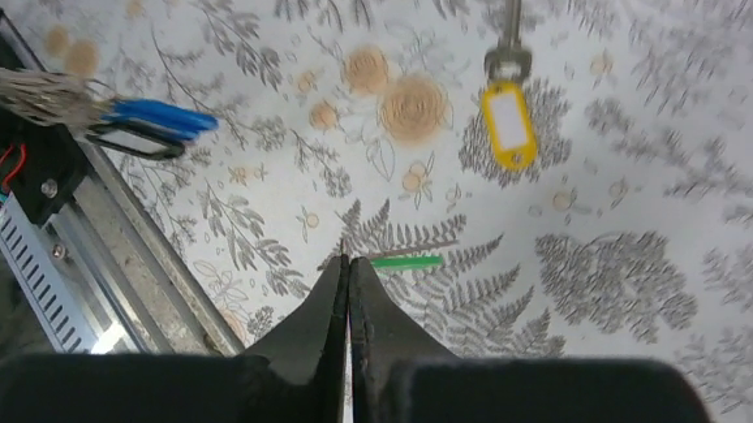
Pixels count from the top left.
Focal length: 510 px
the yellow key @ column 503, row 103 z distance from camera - 27.4 cm.
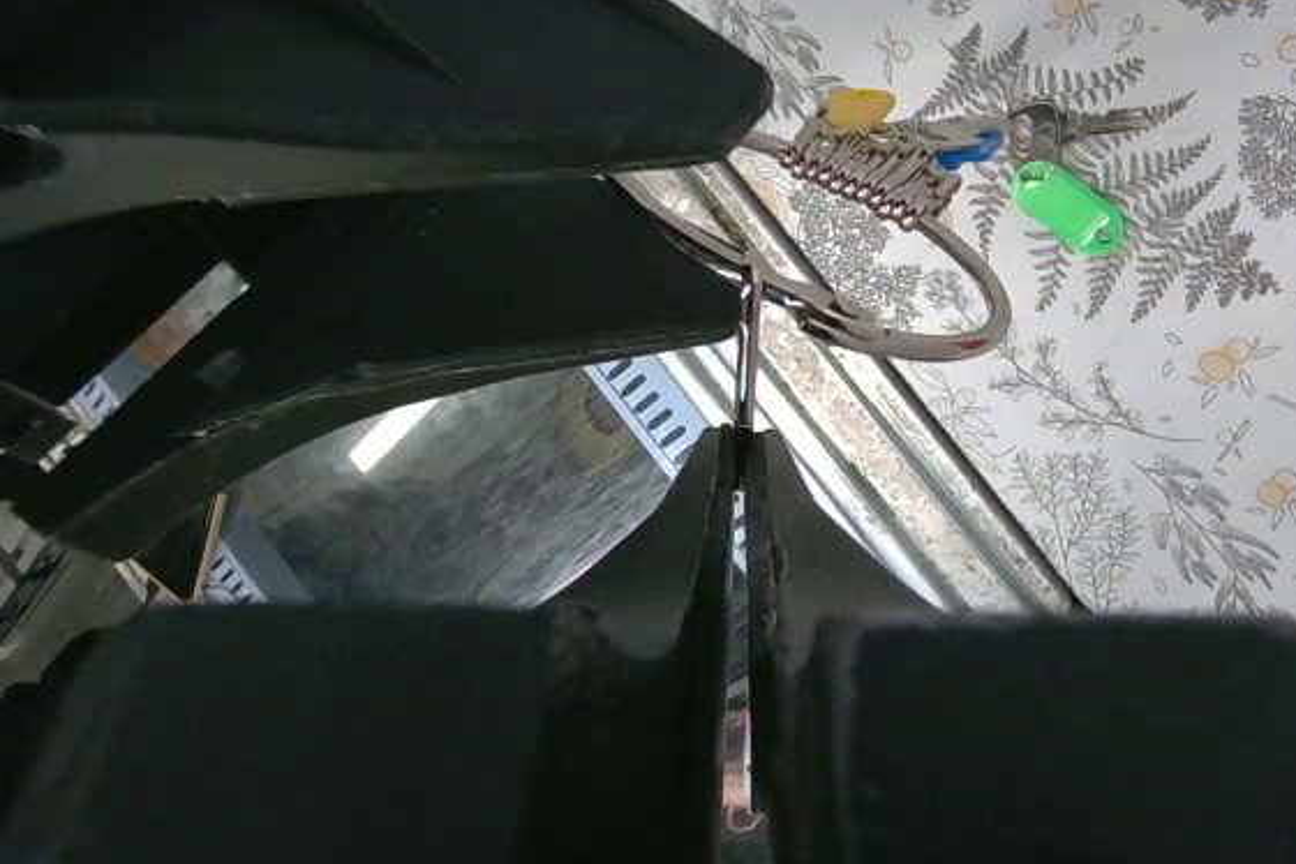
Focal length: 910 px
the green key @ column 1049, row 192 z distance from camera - 36.3 cm.
